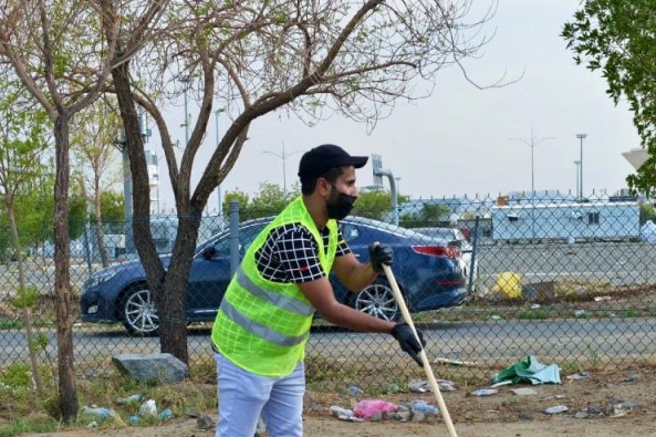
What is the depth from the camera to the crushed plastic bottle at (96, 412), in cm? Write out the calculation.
Edges: (83, 410), (113, 414)
Real size across the view: about 21.0 cm
Size in pixels = sqrt((113 - 83)^2 + (414 - 410)^2) = 30 px
Focal length: about 1160 px
Depth = focal length * real size / size in pixels = 1160 * 21.0 / 30 = 812.0 cm
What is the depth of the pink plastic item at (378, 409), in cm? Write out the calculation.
Edges: (353, 410), (397, 408)
Real size across the view: about 30.4 cm
Size in pixels = sqrt((397 - 353)^2 + (410 - 408)^2) = 44 px
Depth = focal length * real size / size in pixels = 1160 * 30.4 / 44 = 801.5 cm
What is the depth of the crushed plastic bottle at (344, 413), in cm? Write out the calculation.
Edges: (328, 410), (363, 419)
Real size across the view: about 24.4 cm
Size in pixels = sqrt((363 - 328)^2 + (419 - 410)^2) = 36 px
Depth = focal length * real size / size in pixels = 1160 * 24.4 / 36 = 786.2 cm
